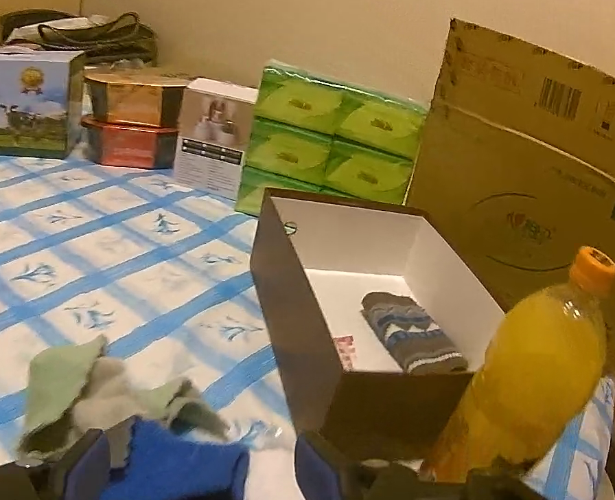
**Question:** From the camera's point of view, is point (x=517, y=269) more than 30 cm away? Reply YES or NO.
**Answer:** YES

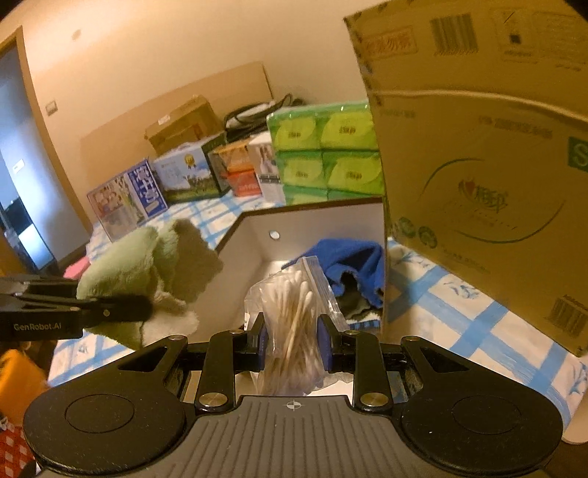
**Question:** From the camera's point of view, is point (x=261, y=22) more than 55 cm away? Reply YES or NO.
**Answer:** YES

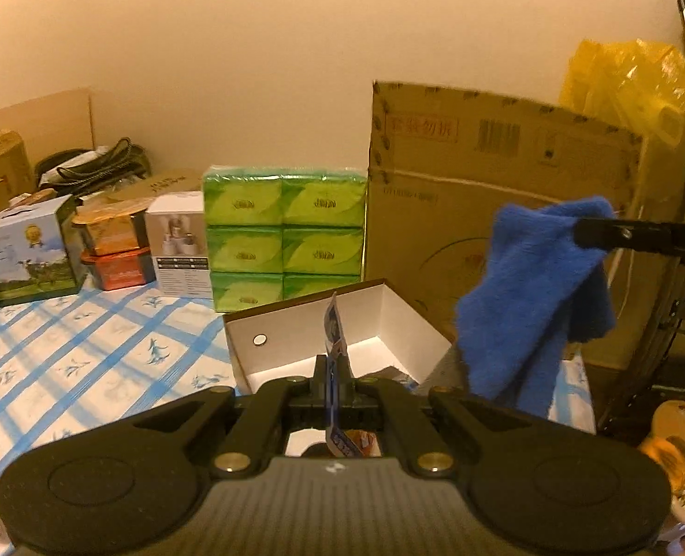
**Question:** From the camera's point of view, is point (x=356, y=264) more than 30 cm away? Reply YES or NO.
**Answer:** YES

